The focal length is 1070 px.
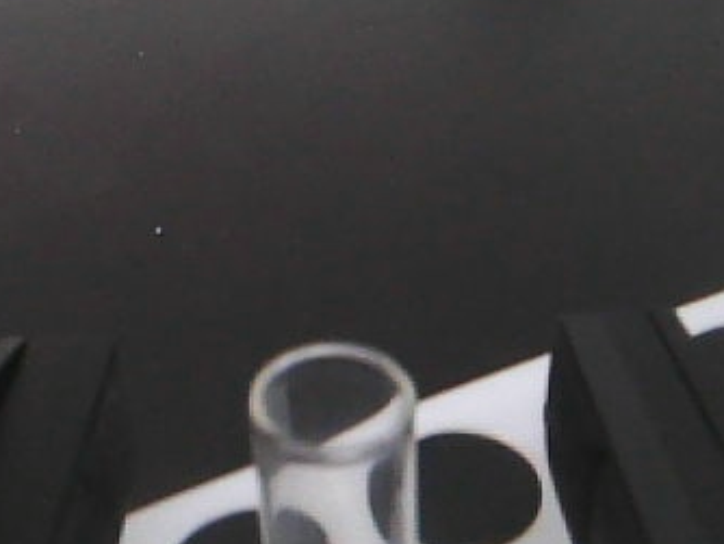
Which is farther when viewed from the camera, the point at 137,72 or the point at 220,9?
the point at 220,9

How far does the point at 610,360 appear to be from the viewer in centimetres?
10.2

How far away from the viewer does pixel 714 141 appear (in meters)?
0.425

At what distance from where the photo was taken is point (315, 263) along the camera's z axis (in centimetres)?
36.4

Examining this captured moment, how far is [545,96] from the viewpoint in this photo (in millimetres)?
459

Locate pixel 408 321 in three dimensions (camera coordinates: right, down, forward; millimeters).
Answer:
(15, 15, 339)

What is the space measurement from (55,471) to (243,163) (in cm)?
33.0

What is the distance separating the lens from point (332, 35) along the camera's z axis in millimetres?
515

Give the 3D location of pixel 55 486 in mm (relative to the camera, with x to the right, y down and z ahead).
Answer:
(-25, 18, 92)

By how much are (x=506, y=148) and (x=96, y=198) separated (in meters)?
0.160

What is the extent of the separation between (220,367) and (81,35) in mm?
264

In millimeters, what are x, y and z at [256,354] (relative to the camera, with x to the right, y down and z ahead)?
(-32, 25, 328)

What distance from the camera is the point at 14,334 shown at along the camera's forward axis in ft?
1.105

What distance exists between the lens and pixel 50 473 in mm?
93

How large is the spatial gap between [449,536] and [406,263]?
0.205 metres

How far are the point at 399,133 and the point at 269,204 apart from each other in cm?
7.2

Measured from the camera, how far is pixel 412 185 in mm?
403

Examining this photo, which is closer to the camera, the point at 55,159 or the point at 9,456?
the point at 9,456

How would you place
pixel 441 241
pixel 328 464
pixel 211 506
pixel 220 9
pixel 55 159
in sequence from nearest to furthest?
1. pixel 328 464
2. pixel 211 506
3. pixel 441 241
4. pixel 55 159
5. pixel 220 9

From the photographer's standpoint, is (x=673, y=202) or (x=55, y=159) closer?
(x=673, y=202)

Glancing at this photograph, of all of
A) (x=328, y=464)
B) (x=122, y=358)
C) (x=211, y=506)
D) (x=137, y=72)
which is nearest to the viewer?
(x=328, y=464)

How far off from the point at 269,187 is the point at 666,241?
14.4 cm

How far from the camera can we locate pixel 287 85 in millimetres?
472
